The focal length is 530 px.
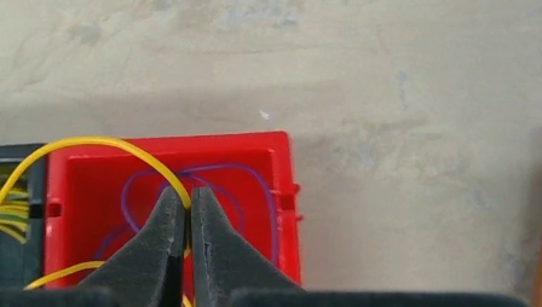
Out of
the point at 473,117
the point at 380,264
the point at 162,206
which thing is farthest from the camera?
the point at 473,117

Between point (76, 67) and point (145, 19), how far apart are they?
58 millimetres

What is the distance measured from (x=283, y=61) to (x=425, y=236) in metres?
0.14

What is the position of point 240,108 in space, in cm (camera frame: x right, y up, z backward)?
(-2.1, 2.9, -34.2)

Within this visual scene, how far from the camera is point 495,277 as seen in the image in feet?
1.07

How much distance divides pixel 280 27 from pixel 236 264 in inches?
11.28

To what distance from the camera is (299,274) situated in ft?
0.80

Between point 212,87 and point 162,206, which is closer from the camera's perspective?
point 162,206

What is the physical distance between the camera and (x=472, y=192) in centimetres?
33.7

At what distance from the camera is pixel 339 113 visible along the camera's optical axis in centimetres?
34.5

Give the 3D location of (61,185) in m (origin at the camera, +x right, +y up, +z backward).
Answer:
(-0.102, -0.016, -0.245)

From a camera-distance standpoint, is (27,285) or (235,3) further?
(235,3)

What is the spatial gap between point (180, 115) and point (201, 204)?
222mm

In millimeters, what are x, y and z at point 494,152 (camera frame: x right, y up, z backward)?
(135, 1, -344)

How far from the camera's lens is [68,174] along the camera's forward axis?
0.810ft

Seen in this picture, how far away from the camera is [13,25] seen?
348mm

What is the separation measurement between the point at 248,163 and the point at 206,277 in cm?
17.9

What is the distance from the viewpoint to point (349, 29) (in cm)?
35.9

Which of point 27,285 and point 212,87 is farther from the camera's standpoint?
point 212,87

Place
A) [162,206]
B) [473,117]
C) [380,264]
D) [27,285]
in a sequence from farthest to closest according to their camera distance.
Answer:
[473,117] → [380,264] → [27,285] → [162,206]

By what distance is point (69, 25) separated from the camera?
0.35 metres

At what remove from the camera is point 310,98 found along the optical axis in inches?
13.64

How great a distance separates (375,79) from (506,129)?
0.277 feet
